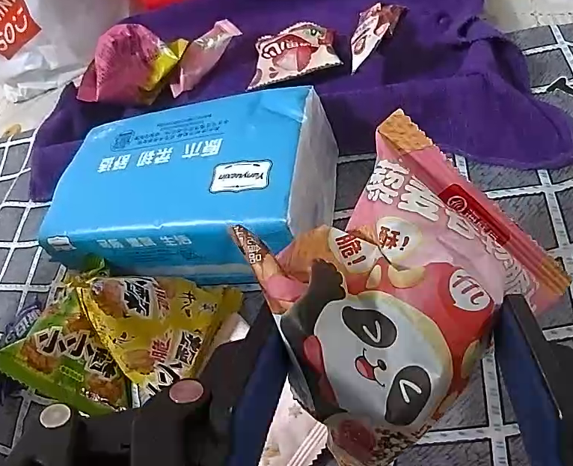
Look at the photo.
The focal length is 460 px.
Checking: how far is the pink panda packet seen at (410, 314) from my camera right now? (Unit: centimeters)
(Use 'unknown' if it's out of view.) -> 10.1
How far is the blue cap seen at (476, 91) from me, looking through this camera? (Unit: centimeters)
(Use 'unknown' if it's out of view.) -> unknown
